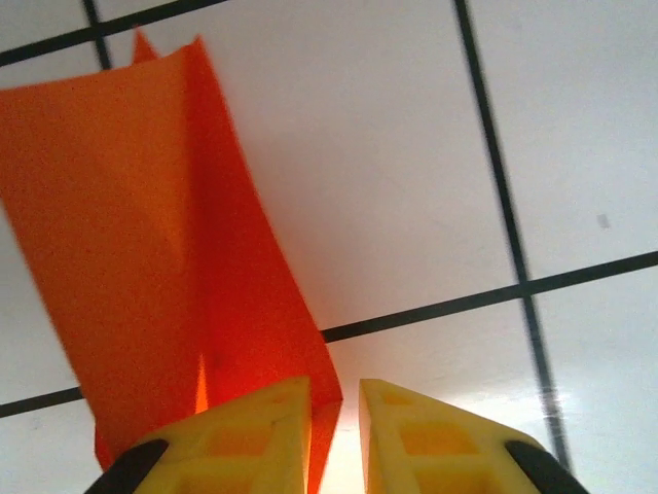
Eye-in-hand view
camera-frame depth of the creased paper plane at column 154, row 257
It's 11.3 centimeters away.
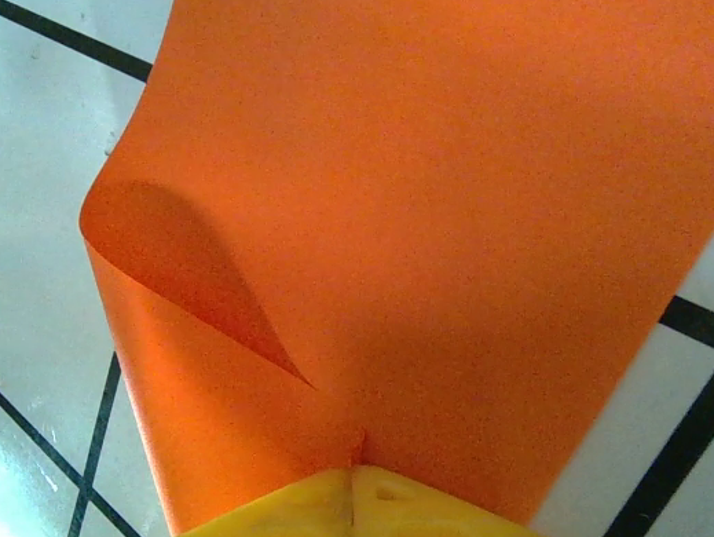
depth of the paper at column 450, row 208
It's 8.2 centimeters away.
